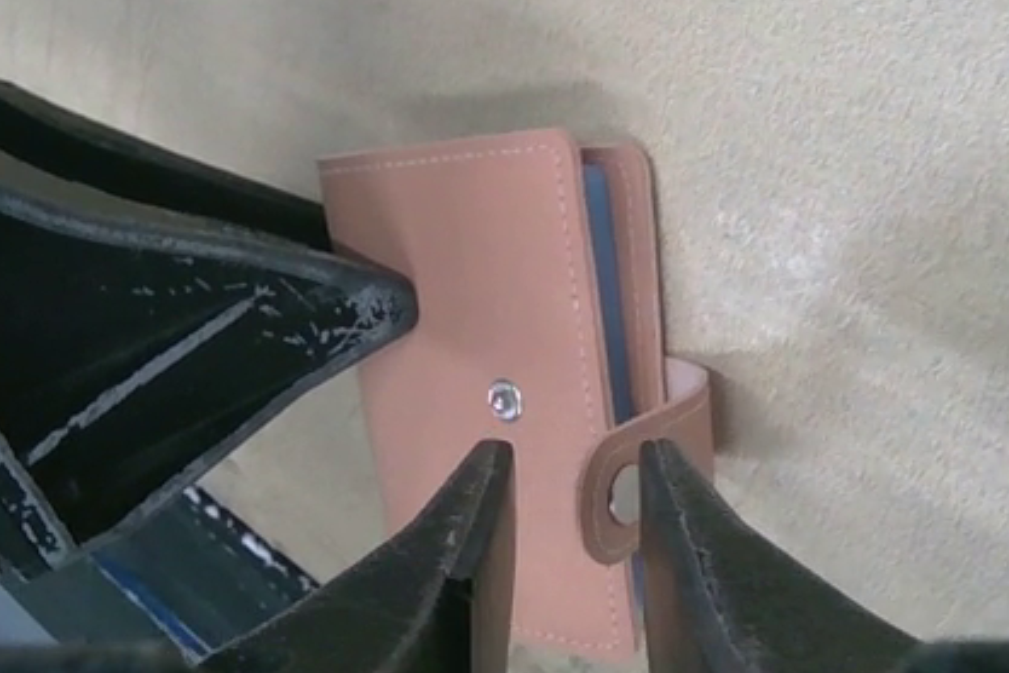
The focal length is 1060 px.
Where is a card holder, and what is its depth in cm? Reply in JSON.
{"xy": [463, 211], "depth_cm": 20.0}
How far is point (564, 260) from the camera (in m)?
0.189
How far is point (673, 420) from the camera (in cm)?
18.9
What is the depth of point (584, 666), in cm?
24.7
